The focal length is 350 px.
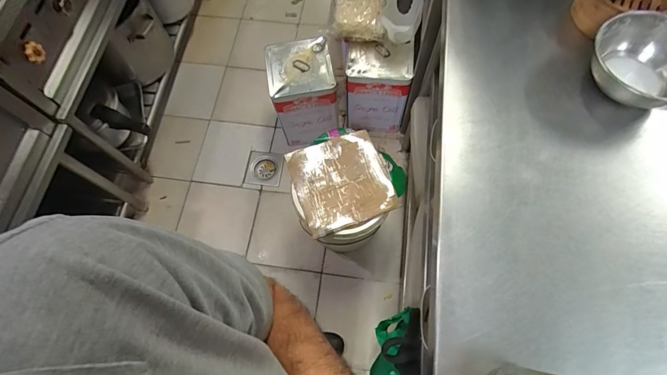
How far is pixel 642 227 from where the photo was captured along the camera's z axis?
508 millimetres

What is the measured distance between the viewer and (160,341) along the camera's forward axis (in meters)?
0.188

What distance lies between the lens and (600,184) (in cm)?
53.5

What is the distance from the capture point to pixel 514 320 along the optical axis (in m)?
0.470

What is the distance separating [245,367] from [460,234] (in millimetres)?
369

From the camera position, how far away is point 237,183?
145.9cm

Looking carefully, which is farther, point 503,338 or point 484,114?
point 484,114

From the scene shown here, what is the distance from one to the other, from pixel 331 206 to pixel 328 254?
0.356m

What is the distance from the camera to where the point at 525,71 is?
0.612 metres

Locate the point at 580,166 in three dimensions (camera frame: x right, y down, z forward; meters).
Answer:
(0.381, -0.032, 0.547)

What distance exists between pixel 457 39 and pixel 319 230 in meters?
0.599

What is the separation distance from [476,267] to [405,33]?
0.918m

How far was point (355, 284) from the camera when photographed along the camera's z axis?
1295 millimetres

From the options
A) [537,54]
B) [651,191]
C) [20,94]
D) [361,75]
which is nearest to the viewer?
[651,191]

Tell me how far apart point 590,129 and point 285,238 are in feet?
3.458

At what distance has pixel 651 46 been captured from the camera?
558mm

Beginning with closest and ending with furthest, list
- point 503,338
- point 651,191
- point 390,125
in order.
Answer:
point 503,338
point 651,191
point 390,125

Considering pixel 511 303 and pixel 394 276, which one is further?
pixel 394 276

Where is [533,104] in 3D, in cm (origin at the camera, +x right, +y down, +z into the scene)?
(33.0, -13.7, 58.3)

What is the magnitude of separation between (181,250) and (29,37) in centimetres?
99.4

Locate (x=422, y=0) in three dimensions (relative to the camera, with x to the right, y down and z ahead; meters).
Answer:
(0.269, -0.567, 1.073)

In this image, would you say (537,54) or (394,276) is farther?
(394,276)

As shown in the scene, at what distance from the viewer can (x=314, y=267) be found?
52.28 inches
